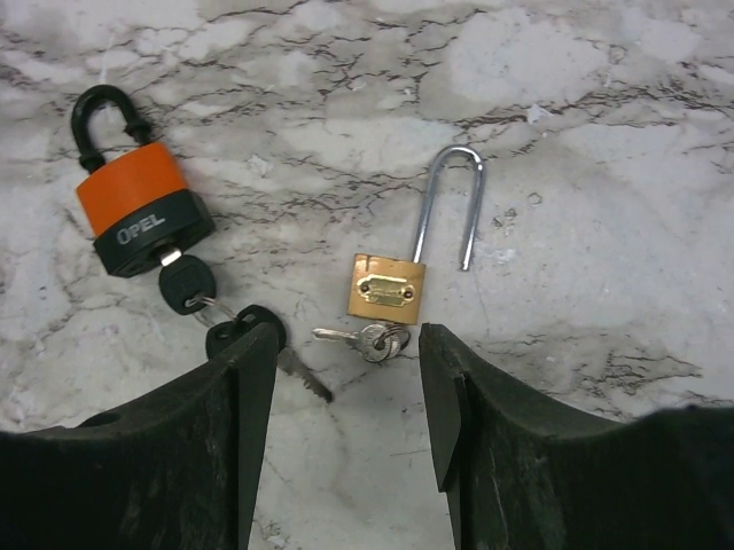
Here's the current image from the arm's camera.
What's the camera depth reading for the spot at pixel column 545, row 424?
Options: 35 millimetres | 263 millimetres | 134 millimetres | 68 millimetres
68 millimetres
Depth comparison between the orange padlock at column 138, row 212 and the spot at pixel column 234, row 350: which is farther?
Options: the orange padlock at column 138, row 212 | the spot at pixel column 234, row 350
the orange padlock at column 138, row 212
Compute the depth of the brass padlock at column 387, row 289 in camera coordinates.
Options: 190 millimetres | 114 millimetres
190 millimetres
